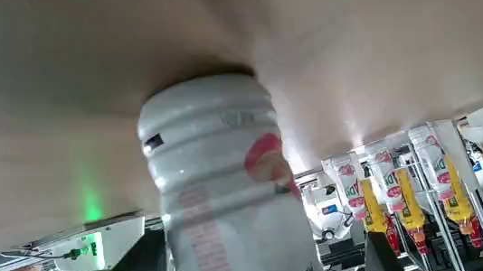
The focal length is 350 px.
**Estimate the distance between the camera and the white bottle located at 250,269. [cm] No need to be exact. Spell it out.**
thirteen centimetres

